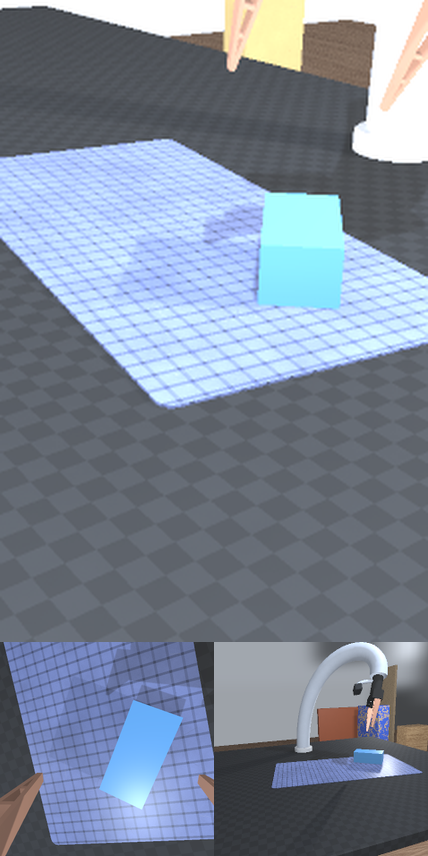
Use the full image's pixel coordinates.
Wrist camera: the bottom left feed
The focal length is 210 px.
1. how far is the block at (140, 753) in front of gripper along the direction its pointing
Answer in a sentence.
The forward distance from the fingertips along the approach axis to the block at (140, 753) is 8.3 cm.
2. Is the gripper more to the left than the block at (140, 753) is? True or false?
true
